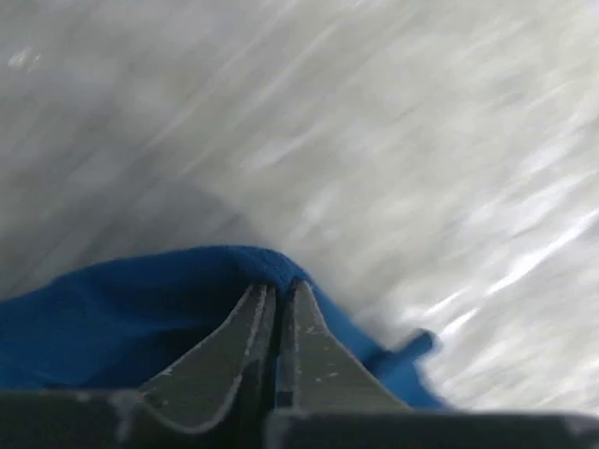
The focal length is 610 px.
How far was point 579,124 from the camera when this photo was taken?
0.862 feet

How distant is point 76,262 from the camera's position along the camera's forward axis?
178mm

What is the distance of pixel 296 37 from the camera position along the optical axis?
0.623ft

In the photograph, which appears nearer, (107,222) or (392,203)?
(107,222)

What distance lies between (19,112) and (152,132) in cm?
3.6

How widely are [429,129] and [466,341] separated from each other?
101 mm

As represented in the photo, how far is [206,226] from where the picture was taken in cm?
19.4

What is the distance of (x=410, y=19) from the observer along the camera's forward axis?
207mm

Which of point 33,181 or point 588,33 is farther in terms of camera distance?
point 588,33

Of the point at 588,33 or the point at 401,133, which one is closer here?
the point at 401,133

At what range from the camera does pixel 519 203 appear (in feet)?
0.851

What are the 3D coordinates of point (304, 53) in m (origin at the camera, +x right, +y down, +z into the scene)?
(0.002, -0.054, 0.193)

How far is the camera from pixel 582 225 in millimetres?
284

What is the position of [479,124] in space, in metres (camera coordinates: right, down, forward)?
(0.070, -0.039, 0.235)

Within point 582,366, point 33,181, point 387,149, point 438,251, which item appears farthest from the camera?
point 582,366

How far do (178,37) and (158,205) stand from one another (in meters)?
0.050

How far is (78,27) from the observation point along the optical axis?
0.160 m

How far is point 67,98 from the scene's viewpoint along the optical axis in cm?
16.4

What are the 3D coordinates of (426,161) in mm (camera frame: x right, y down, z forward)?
(48, -24, 229)

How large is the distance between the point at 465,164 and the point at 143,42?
132 millimetres

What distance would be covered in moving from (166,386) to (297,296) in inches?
1.95

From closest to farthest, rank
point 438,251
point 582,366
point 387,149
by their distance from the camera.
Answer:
1. point 387,149
2. point 438,251
3. point 582,366
